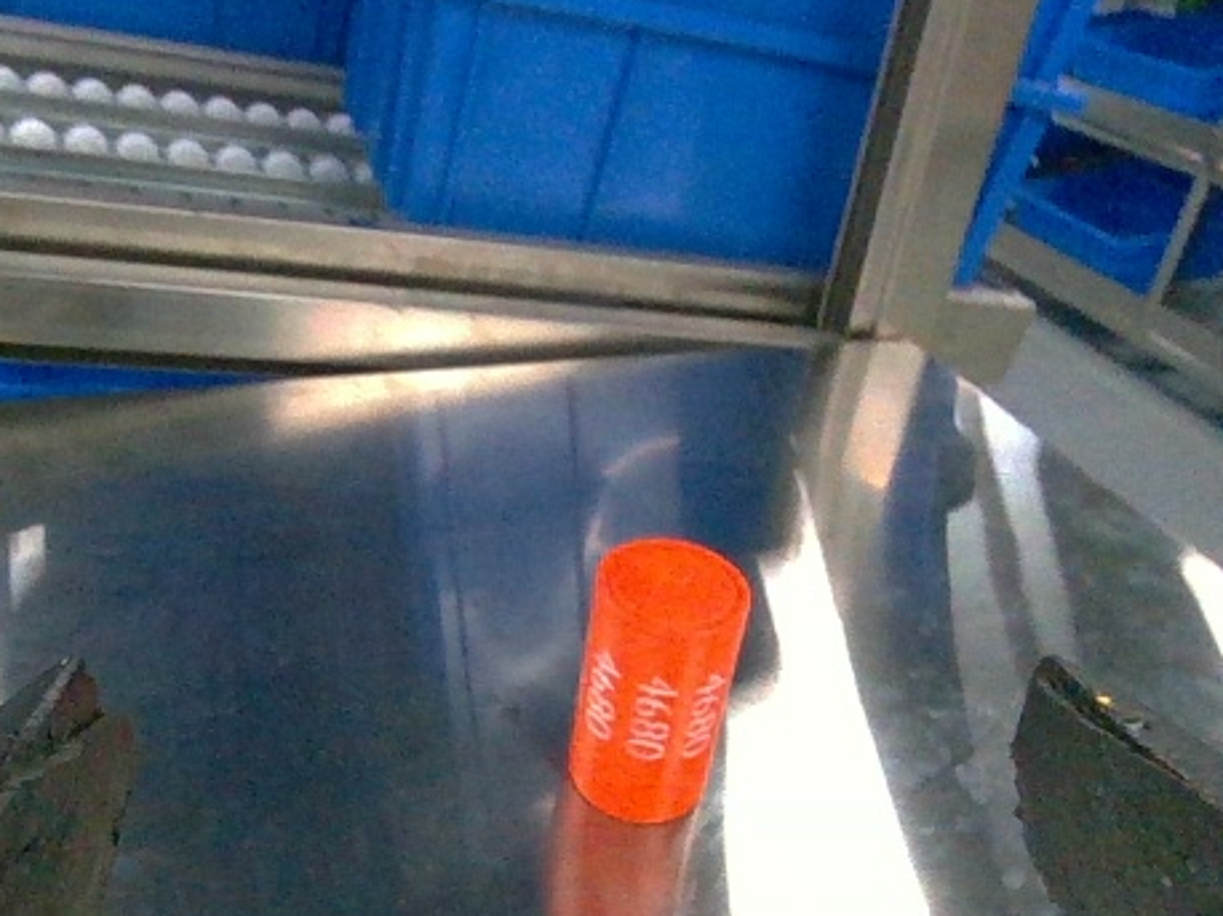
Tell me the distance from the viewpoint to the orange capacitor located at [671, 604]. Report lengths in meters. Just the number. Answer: 0.331
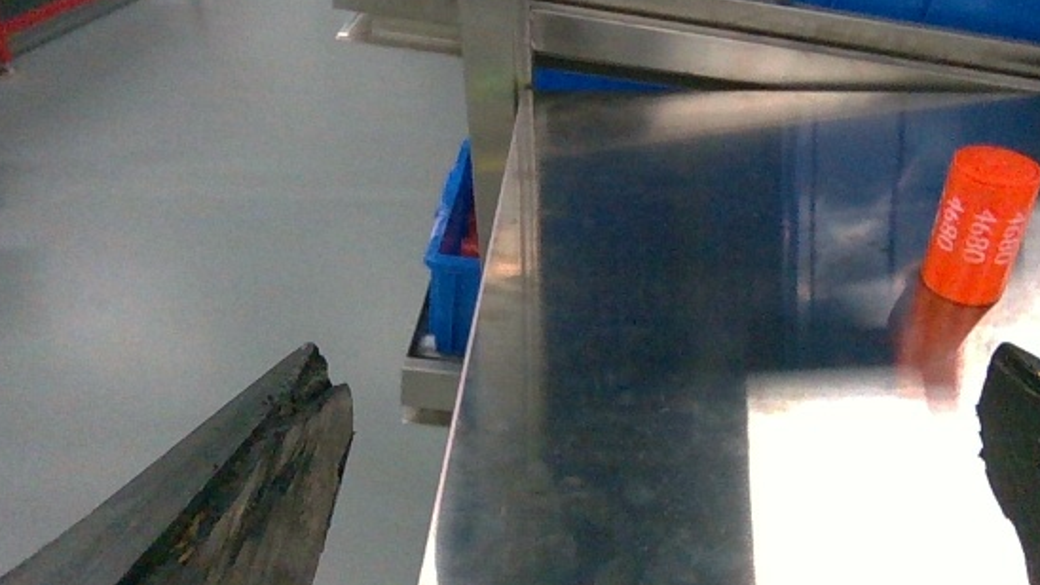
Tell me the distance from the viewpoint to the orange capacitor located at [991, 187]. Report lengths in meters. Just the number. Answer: 0.416
